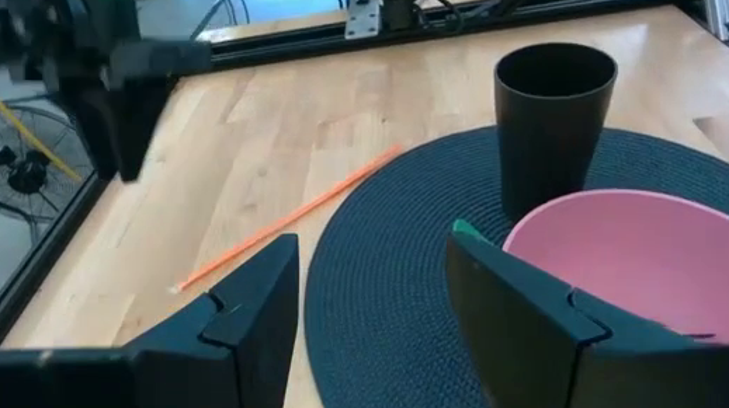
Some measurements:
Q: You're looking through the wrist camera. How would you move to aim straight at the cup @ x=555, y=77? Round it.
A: right 6 inches and up 0 inches
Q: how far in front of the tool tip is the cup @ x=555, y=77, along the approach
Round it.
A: 10 inches
